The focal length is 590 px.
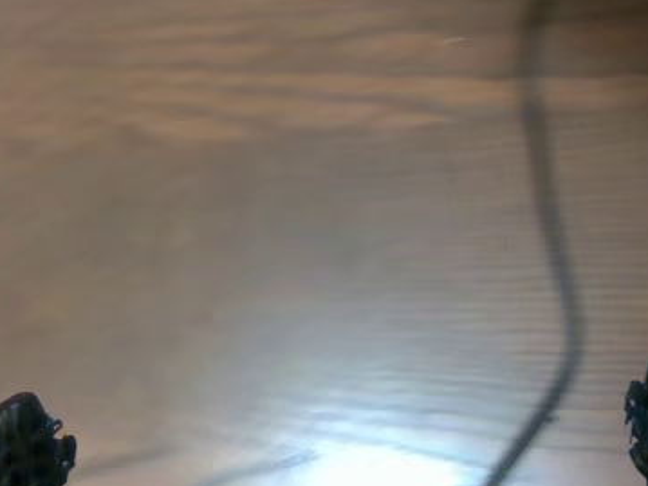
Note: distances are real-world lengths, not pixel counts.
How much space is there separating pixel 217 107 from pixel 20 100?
5.54 inches

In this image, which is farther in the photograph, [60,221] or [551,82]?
[60,221]

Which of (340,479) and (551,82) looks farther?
(340,479)

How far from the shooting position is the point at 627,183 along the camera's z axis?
0.927ft

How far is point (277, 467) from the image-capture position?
1.085ft

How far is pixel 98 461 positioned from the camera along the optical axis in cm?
36.1

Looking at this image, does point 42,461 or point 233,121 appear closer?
point 42,461

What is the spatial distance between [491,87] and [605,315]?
0.126 m

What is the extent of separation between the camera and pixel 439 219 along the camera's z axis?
1.004 ft

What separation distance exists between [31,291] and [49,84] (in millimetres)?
133

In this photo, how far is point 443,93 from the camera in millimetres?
305

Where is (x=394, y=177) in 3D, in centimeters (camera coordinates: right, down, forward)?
(3.8, -3.5, 31.2)

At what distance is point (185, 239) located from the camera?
13.53 inches

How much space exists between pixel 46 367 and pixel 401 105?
0.886ft

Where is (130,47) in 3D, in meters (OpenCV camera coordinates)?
(-0.118, -0.120, 0.352)

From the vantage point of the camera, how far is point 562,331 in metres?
0.291

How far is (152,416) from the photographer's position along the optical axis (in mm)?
351
